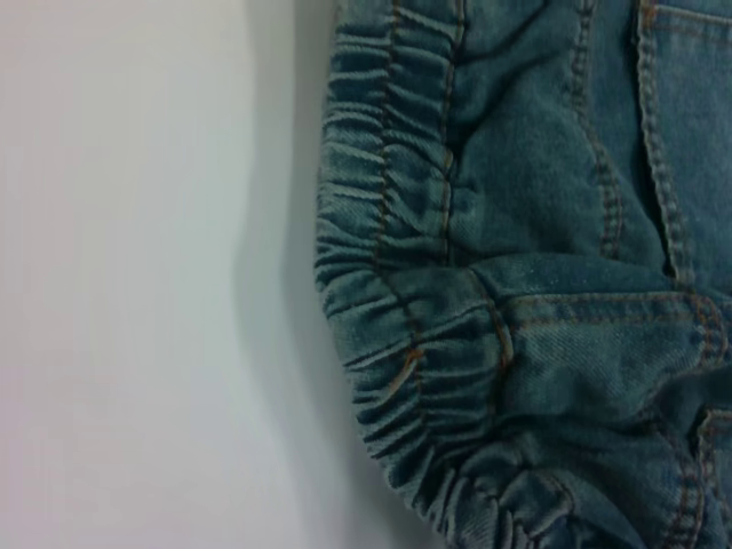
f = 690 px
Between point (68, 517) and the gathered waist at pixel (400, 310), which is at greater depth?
The gathered waist at pixel (400, 310)
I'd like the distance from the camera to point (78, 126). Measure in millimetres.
About 175 millimetres
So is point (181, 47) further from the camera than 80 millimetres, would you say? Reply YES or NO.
YES
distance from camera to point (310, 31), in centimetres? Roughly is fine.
About 21 centimetres
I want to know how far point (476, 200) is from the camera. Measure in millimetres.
About 214 millimetres
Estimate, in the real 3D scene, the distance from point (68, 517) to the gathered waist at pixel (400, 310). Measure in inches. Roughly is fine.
About 4 inches
